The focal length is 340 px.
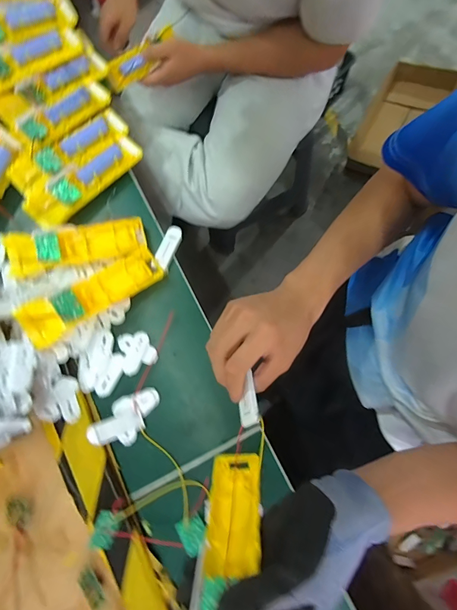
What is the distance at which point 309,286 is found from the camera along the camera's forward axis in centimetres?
36.3

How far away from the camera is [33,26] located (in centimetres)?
45.4

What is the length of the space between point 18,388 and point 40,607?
215 mm

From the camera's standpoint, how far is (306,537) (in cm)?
23.5

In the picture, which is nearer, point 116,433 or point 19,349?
point 19,349

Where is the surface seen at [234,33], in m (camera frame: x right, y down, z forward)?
(0.011, -0.506, 0.635)

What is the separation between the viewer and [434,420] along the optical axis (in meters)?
0.423

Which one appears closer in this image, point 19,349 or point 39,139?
point 19,349

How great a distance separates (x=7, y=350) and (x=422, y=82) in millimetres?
1531

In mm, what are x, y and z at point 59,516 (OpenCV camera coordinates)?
(-177, 221, 356)

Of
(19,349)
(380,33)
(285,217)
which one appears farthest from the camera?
(380,33)

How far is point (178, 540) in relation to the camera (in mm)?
353

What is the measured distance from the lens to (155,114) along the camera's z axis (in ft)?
2.293

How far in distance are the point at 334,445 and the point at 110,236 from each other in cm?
43.9

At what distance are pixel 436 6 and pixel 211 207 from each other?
5.797 feet

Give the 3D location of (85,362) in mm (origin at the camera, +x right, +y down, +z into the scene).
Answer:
(-167, 67, 398)

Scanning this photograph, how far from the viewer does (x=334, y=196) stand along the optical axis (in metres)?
1.264

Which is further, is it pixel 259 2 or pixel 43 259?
pixel 259 2

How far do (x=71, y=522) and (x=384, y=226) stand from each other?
468 millimetres

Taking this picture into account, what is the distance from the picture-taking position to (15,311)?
0.364 m

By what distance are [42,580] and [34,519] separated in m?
0.057

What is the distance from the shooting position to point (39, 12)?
1.507 feet

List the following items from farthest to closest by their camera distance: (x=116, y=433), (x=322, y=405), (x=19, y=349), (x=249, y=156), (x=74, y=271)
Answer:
1. (x=249, y=156)
2. (x=322, y=405)
3. (x=74, y=271)
4. (x=116, y=433)
5. (x=19, y=349)
